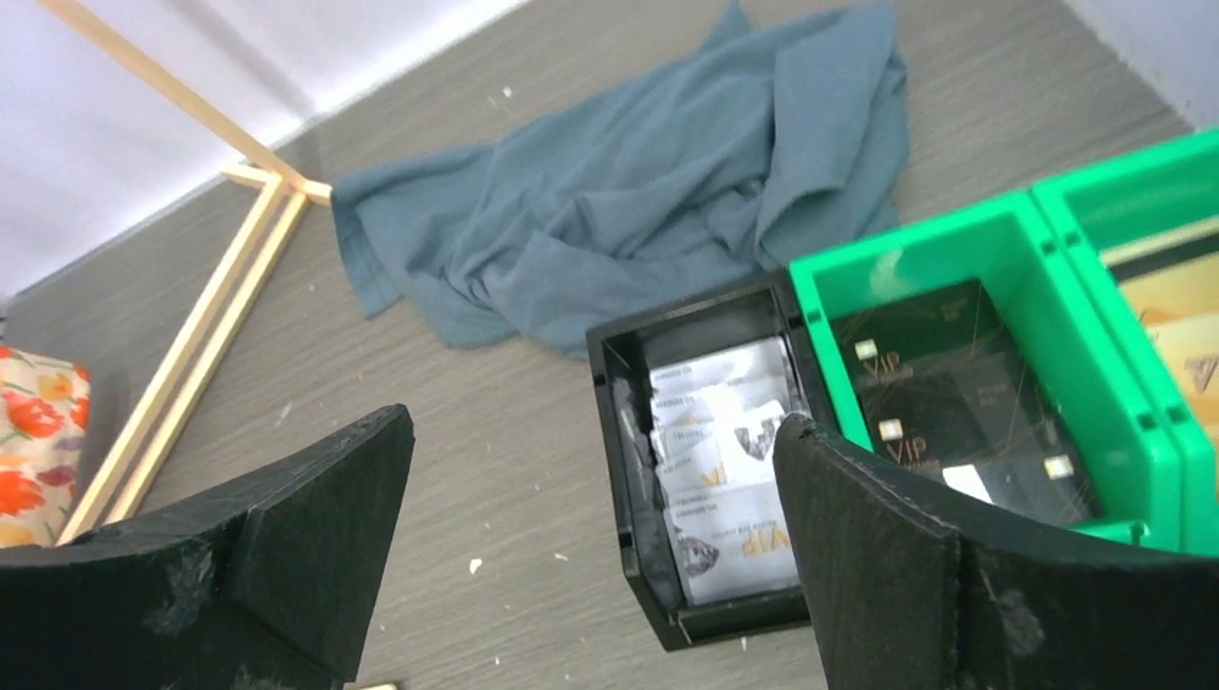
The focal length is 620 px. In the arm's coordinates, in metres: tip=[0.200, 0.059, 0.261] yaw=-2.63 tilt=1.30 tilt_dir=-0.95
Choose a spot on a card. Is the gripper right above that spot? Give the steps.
Card: at (755, 360)
Where the gripper would land: (747, 536)
Gap right in the image ≈ 0.015 m
Gap up in the image ≈ 0.108 m
Image right, in the arm's axes = (cos(yaw), sin(yaw)) = (cos(-2.63), sin(-2.63)) = (-0.872, -0.490)
Image up, in the arm's axes = (-sin(yaw), cos(yaw)) = (0.490, -0.872)
Move = gap right · image right + gap up · image up = 0.015 · (-0.872, -0.490) + 0.108 · (0.490, -0.872) = (0.040, -0.102) m
Target = tip + move = (0.200, 0.059) + (0.040, -0.102) = (0.240, -0.043) m
Distance to move = √(0.040² + (-0.102)²) = 0.110 m
Lined up (within 0.02 m)? 0.110 ≥ 0.02, so no
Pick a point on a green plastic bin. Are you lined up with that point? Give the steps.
Green plastic bin: at (988, 243)
Where the gripper would land: (747, 536)
Gap right in the image ≈ 0.147 m
Gap up in the image ≈ 0.140 m
Image right, in the arm's axes = (cos(yaw), sin(yaw)) = (cos(-2.63), sin(-2.63)) = (-0.872, -0.490)
Image up, in the arm's axes = (-sin(yaw), cos(yaw)) = (0.490, -0.872)
Move = gap right · image right + gap up · image up = 0.147 · (-0.872, -0.490) + 0.140 · (0.490, -0.872) = (-0.060, -0.194) m
Target = tip + move = (0.200, 0.059) + (-0.060, -0.194) = (0.140, -0.135) m
Distance to move = √((-0.060)² + (-0.194)²) = 0.203 m
Lined up (within 0.02 m)? 0.203 ≥ 0.02, so no
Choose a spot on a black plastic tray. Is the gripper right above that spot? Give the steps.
Black plastic tray: at (746, 312)
Where the gripper would land: (747, 536)
Gap right in the image ≈ 0.017 m
Gap up in the image ≈ 0.121 m
Image right, in the arm's axes = (cos(yaw), sin(yaw)) = (cos(-2.63), sin(-2.63)) = (-0.872, -0.490)
Image up, in the arm's axes = (-sin(yaw), cos(yaw)) = (0.490, -0.872)
Move = gap right · image right + gap up · image up = 0.017 · (-0.872, -0.490) + 0.121 · (0.490, -0.872) = (0.044, -0.114) m
Target = tip + move = (0.200, 0.059) + (0.044, -0.114) = (0.244, -0.055) m
Distance to move = √(0.044² + (-0.114)²) = 0.122 m
Lined up (within 0.02 m)? 0.122 ≥ 0.02, so no
